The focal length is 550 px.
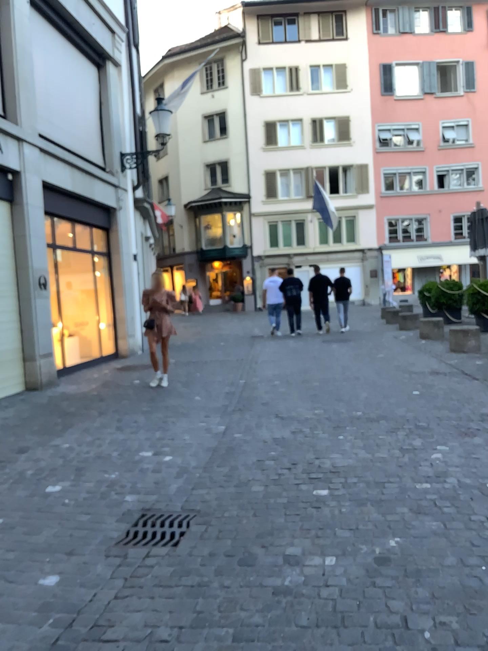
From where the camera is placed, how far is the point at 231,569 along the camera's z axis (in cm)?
259

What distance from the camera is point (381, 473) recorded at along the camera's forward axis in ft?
12.3

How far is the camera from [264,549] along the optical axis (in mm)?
2764

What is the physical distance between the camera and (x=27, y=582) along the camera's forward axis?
8.57ft

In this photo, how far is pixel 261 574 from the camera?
99.0 inches

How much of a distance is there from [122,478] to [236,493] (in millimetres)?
949

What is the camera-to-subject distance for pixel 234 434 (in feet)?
16.1

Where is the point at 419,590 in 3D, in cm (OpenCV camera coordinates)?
(74, 114, 230)

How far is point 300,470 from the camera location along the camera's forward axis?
391cm

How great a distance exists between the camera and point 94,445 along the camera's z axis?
484cm

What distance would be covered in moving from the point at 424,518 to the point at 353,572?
0.72 metres

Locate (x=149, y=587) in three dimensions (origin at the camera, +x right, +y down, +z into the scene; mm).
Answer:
(-425, 1229, 2494)

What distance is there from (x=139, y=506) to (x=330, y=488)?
1230mm

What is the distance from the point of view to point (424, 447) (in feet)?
13.8

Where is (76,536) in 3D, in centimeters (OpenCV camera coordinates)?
(-94, 123, 309)
